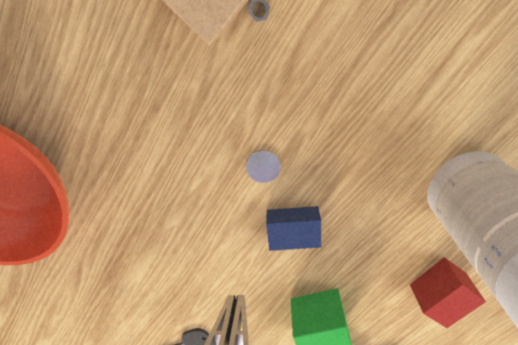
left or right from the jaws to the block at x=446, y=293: Right.
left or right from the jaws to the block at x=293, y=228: Right.
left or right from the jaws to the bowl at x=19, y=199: Left.
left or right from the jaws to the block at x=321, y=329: Right.
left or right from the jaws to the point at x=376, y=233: Right.
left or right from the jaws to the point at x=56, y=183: Left.
